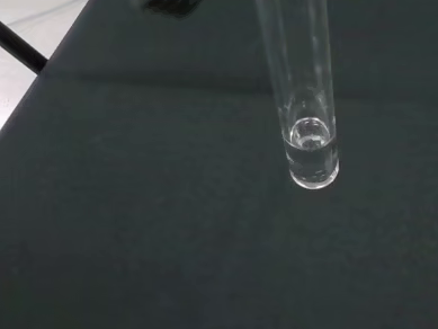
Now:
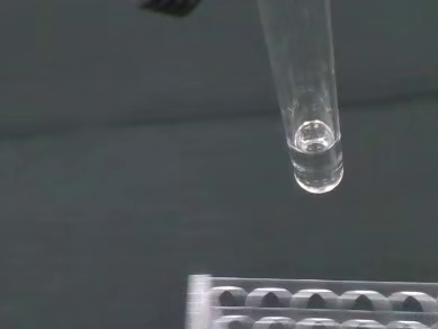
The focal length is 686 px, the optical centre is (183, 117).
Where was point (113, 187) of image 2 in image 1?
[426, 164]
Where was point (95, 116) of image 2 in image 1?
[409, 88]
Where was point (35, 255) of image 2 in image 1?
[338, 212]
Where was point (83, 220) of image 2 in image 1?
[392, 190]
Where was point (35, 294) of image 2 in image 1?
[337, 251]
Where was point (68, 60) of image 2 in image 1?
[382, 25]
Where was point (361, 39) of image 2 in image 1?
out of view
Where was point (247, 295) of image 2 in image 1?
out of view
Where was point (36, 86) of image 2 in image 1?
[346, 46]
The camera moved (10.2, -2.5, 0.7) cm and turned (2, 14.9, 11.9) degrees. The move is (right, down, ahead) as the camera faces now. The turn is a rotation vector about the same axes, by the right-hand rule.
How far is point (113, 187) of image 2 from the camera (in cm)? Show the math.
Same point in image 1: (426, 164)
Lens distortion: small
Corrected for the turn = (426, 164) rotated by (-2, -14.9, -11.9) degrees = (246, 154)
Shift in x = 246 - 113 = 133 px
Pixels from centre = 246 - 183 = 63 px
Depth = (focal length · move right - pixels from centre · move ahead) / shift = (686 · 10.2 - 63 · 0.7) / 133 = (6997.2 - 44.1) / 133 = 6953.1 / 133 = 52.3 cm
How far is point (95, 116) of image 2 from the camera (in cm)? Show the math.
Same point in image 1: (409, 88)
Lens distortion: small
Corrected for the turn = (409, 88) rotated by (-2, -14.9, -11.9) degrees = (216, 87)
Shift in x = 216 - 95 = 121 px
Pixels from centre = 216 - 183 = 33 px
Depth = (focal length · move right - pixels from centre · move ahead) / shift = (686 · 10.2 - 33 · 0.7) / 121 = (6997.2 - 23.1) / 121 = 6974.1 / 121 = 57.6 cm
